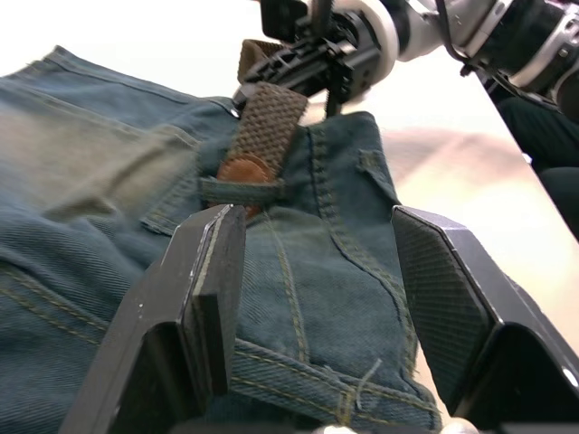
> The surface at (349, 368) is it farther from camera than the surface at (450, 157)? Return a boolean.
false
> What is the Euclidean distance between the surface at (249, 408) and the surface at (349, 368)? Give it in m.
0.041 meters
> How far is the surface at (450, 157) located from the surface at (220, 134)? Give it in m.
0.209 meters
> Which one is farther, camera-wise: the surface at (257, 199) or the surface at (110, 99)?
the surface at (110, 99)
